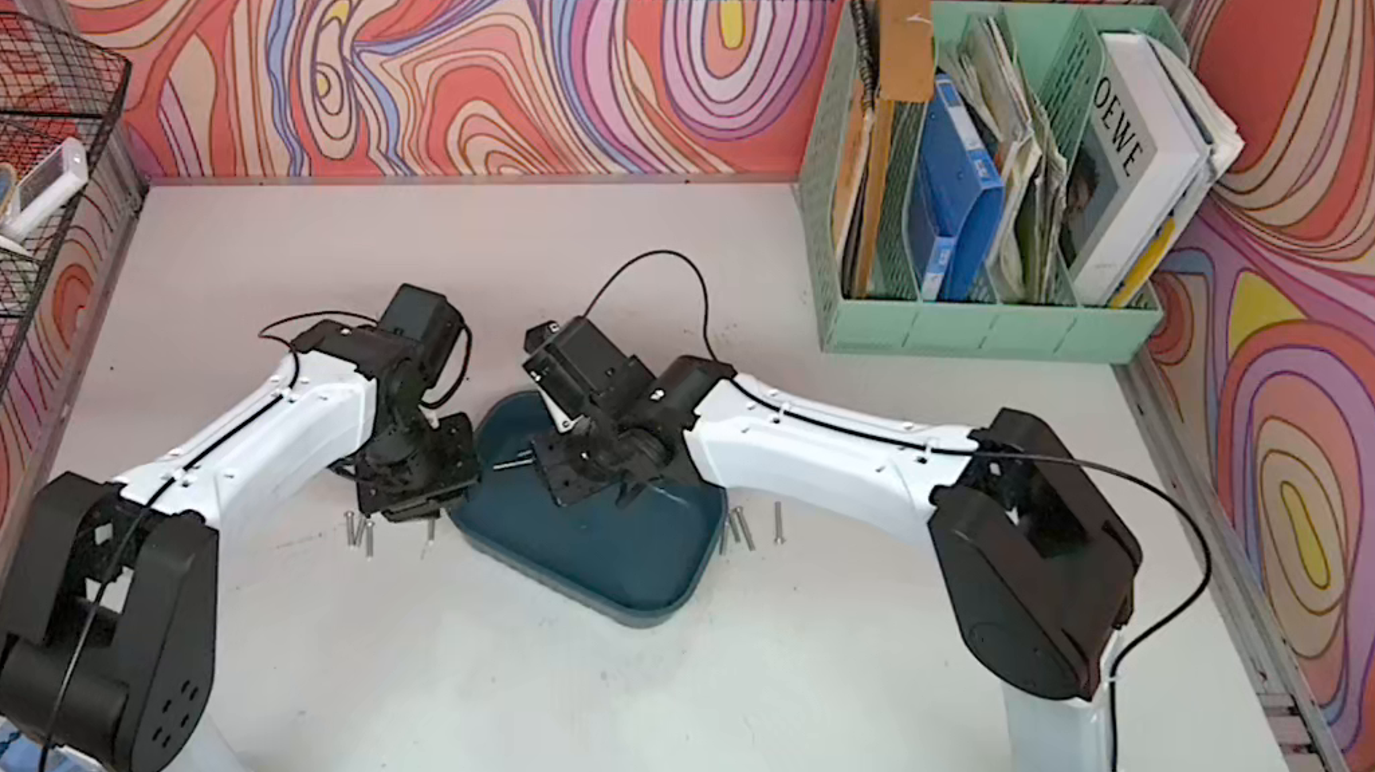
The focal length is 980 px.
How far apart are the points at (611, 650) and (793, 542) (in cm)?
20.4
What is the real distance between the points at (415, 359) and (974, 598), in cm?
39.7
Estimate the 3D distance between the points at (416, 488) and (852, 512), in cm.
35.6
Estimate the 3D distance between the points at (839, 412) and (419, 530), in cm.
48.1
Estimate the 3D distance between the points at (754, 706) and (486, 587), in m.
0.256
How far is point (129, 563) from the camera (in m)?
0.498
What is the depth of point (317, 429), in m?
0.583
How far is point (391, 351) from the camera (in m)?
0.648
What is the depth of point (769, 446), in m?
0.597
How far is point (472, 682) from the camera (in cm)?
84.5
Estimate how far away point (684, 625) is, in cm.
88.1
